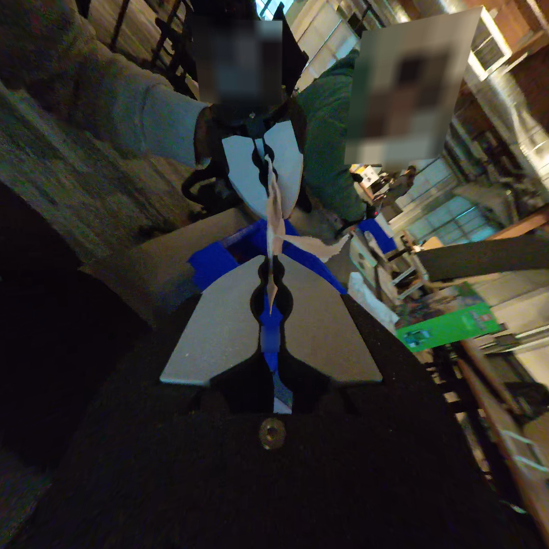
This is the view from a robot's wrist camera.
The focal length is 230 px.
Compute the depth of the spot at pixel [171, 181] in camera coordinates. Roughly 1.56 metres
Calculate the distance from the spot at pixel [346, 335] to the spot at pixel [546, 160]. Roughly 5.34 metres
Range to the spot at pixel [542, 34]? Roughly 2.64 metres
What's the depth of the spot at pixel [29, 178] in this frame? Roughly 0.93 metres
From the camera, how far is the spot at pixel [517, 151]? Roughly 3.45 metres
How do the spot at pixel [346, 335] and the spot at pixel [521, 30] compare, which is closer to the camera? The spot at pixel [346, 335]
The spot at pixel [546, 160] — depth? Roughly 3.32 metres
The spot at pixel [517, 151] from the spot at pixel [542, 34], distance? Roughly 1.35 metres
